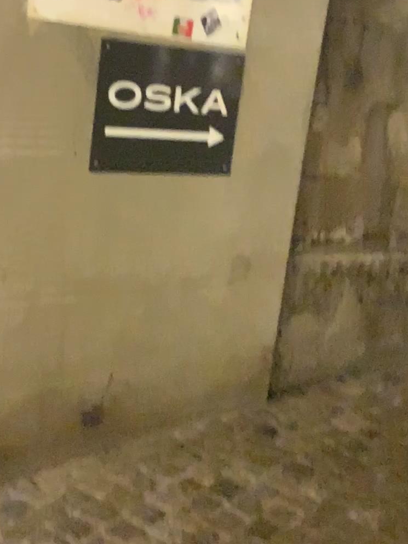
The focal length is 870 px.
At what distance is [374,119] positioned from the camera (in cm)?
347

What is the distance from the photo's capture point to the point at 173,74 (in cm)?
271

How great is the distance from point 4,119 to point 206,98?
2.34ft

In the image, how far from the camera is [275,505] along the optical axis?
2.66 meters

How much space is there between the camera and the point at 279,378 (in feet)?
11.3

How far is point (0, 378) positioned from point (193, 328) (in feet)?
2.40

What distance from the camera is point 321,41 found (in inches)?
125

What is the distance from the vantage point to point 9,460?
271cm

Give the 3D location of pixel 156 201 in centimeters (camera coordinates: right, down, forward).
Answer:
(-15, -23, 280)

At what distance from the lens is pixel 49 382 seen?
2.72m

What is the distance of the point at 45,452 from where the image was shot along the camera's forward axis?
9.15 feet

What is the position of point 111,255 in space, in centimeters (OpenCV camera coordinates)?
(-29, -5, 275)

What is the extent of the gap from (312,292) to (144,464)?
1.04 meters

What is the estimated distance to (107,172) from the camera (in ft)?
8.71

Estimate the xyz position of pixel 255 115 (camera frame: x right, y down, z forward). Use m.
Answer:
(0.17, -0.53, 2.94)
